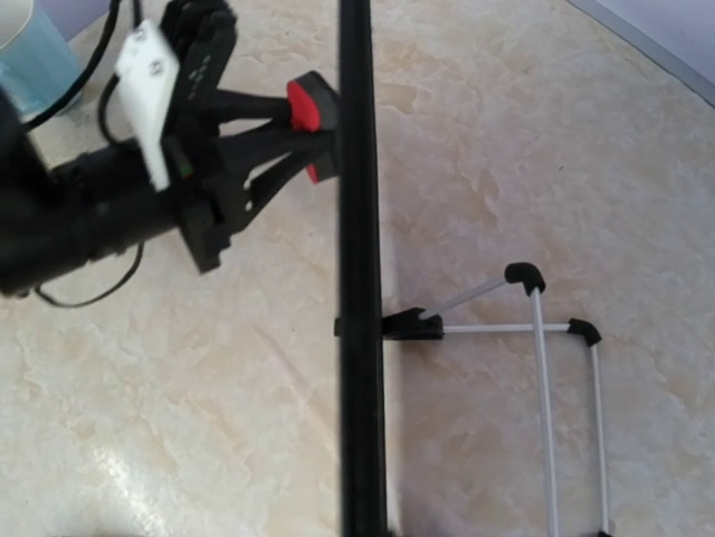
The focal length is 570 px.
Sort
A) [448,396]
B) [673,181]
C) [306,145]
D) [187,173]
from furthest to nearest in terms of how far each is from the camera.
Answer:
[673,181]
[448,396]
[306,145]
[187,173]

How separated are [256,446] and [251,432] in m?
0.011

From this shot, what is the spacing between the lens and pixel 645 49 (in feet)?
1.506

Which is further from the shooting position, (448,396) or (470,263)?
(470,263)

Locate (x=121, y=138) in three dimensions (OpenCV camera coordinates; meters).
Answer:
(-0.216, -0.122, 0.506)

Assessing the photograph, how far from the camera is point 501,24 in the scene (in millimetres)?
490

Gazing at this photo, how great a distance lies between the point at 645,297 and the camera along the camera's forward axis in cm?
38.4

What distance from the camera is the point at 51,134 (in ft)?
1.718

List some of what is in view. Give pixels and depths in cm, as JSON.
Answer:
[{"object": "pale blue cup", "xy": [28, 56], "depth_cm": 44.8}]

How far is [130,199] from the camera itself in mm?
280

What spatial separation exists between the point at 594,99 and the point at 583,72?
0.098 ft

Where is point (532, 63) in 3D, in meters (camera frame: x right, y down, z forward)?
(0.158, -0.179, 0.469)

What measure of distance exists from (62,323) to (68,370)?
0.138ft

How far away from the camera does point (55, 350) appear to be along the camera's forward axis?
1.435 feet

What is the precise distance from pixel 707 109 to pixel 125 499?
56.2 cm

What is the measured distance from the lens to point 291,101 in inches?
13.03

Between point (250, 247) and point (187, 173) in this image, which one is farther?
point (250, 247)

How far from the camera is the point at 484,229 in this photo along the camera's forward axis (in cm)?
42.1
